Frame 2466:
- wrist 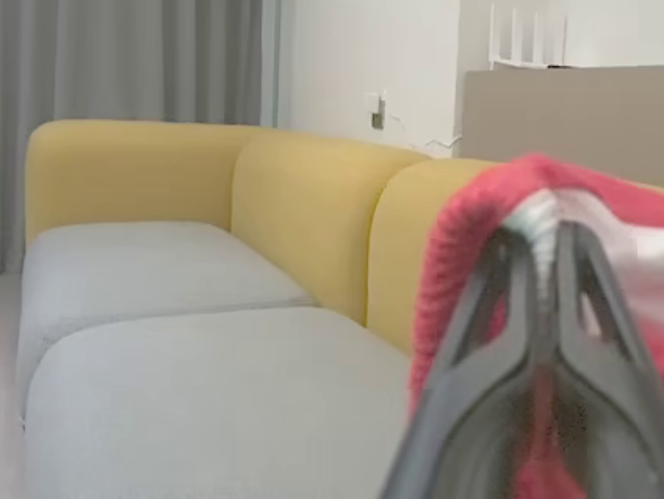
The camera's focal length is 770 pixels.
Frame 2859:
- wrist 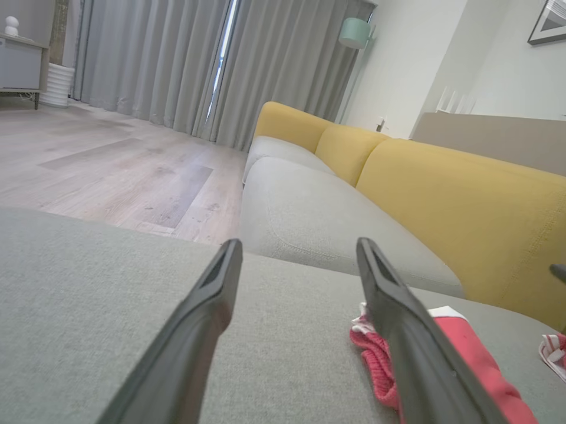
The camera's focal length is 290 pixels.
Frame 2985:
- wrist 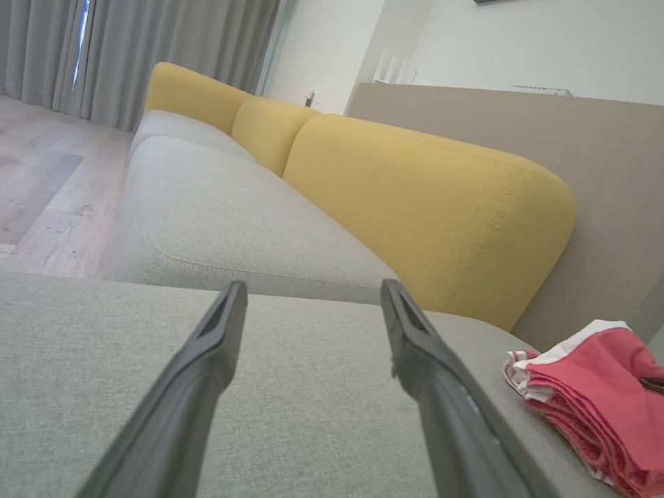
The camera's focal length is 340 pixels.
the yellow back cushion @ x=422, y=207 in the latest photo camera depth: 0.84 m
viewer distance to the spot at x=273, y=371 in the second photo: 0.23 m
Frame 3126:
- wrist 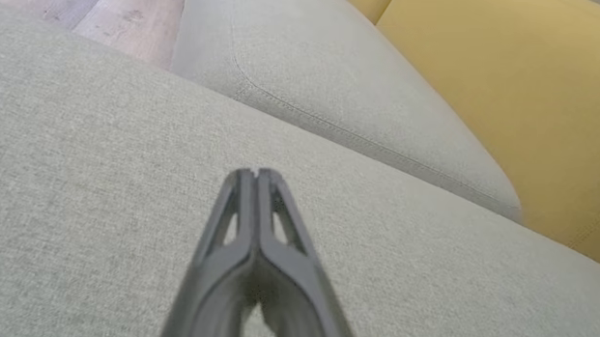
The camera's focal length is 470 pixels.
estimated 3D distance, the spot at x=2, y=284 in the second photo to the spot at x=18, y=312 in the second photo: 0.04 m
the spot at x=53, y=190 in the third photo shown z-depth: 1.28 m
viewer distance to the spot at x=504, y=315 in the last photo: 0.34 m
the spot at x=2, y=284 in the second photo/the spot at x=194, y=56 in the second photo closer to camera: the spot at x=2, y=284 in the second photo
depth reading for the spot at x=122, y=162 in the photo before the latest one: 1.99 m
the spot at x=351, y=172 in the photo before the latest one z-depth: 1.13 m
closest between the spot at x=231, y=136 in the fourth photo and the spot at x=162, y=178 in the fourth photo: the spot at x=162, y=178 in the fourth photo
